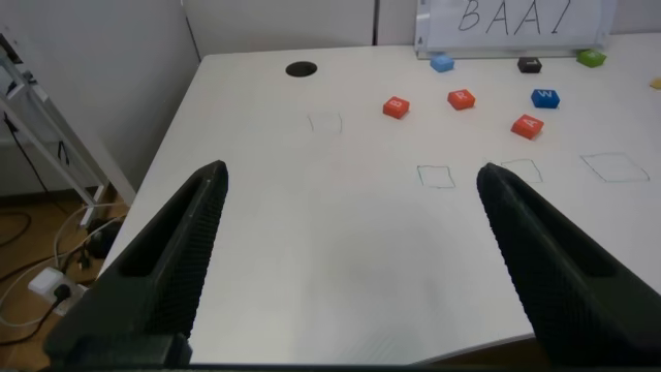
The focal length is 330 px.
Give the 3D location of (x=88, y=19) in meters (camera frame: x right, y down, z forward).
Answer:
(-0.310, -0.217, 0.433)

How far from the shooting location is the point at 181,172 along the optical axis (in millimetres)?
446

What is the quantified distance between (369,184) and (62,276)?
108.5 cm

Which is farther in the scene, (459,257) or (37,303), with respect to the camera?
(37,303)

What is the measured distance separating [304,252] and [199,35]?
0.58m

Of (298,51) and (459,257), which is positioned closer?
(459,257)

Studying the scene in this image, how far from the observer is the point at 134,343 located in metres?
0.06

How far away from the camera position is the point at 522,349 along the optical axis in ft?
0.98

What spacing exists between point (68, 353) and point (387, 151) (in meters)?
0.43

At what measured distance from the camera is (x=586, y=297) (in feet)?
0.23

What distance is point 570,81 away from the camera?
0.56 meters

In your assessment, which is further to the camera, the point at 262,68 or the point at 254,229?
the point at 262,68

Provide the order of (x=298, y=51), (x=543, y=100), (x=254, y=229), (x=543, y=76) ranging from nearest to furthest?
(x=254, y=229)
(x=543, y=100)
(x=543, y=76)
(x=298, y=51)

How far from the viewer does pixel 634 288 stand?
71 mm

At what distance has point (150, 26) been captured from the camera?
0.57m

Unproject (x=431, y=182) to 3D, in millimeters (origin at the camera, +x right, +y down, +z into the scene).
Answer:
(133, -3, 415)

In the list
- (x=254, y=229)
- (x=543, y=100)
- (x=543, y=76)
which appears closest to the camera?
(x=254, y=229)

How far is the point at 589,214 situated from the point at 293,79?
1.569 feet

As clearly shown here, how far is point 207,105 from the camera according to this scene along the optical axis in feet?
1.82

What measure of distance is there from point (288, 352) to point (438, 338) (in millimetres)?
130

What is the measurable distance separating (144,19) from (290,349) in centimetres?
56.6

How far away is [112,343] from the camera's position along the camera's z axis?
61mm

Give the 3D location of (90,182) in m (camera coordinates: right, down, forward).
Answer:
(-0.971, -0.010, 1.372)
